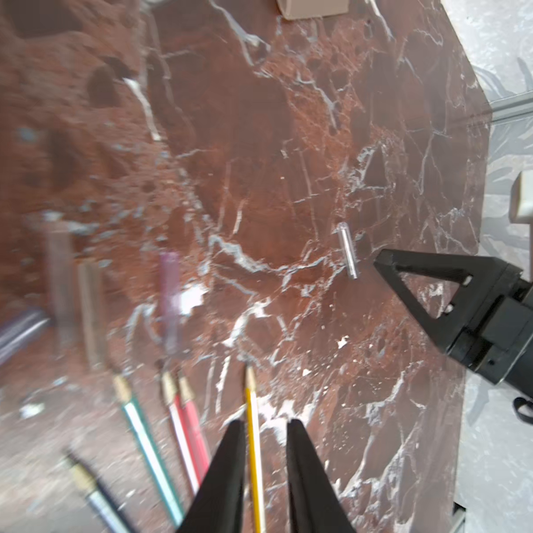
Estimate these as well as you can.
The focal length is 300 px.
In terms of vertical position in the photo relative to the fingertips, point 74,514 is further down.
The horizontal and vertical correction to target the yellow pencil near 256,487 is 0.5 cm left and 12.9 cm down.
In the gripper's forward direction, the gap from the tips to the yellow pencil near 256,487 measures 5.5 cm.
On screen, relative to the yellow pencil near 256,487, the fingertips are higher.
